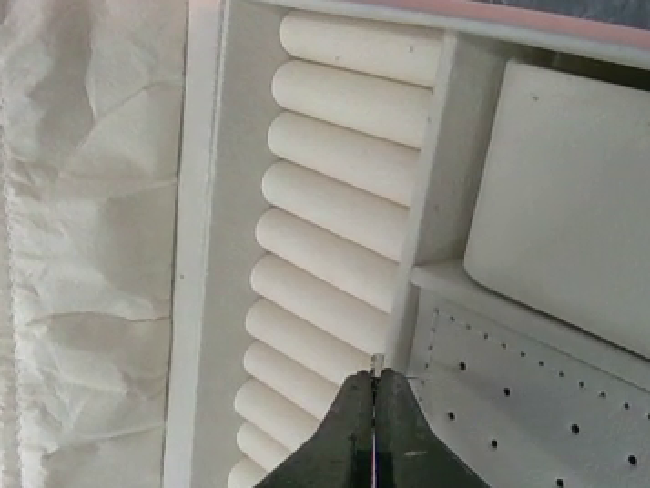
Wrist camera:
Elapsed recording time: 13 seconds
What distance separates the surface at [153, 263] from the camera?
The range from the camera to the surface at [153, 263] is 8.2 inches.

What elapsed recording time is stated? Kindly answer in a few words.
13 seconds

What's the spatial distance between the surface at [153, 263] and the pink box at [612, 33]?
The Euclidean distance from the surface at [153, 263] to the pink box at [612, 33] measures 5.5 inches.

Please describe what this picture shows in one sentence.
The picture shows a dark gripper positioned over a pale-lined, jewelry-box-like case with a row of padded rolls, a compartment, a panel dotted with small holes, and gathered fabric on the left.

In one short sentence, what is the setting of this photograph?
The setting is the inside of an open case with a pale lining.

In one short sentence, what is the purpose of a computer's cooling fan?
A cooling fan moves air to carry heat away from the computer's components.

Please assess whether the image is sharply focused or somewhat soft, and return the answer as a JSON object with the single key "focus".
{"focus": "somewhat soft"}

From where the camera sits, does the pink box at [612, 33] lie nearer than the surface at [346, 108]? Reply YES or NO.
YES

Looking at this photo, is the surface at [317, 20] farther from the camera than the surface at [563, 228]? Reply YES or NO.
YES

